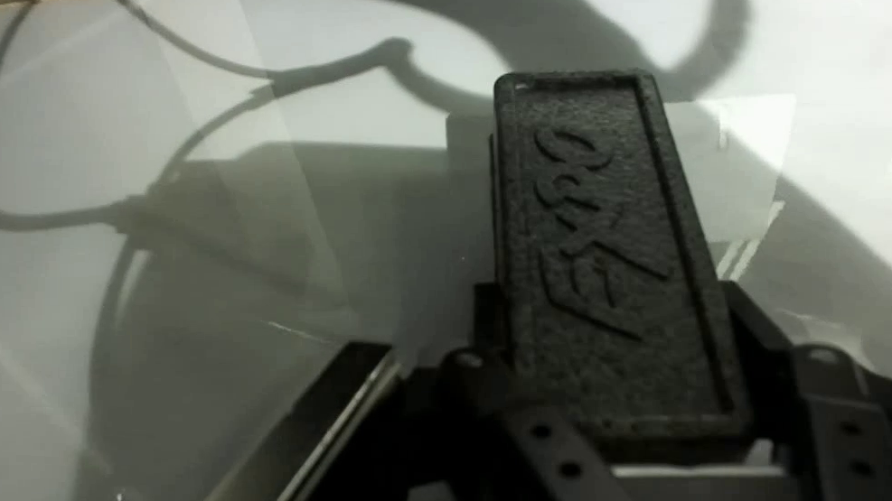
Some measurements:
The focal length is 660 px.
- In this image, is the dark grey felt eraser narrower than 80 millimetres?
- Yes.
- From this vantage point, how far off is the dark grey felt eraser? Answer in a sentence.
- Seen from the camera, the dark grey felt eraser lies at a depth of 144 millimetres.
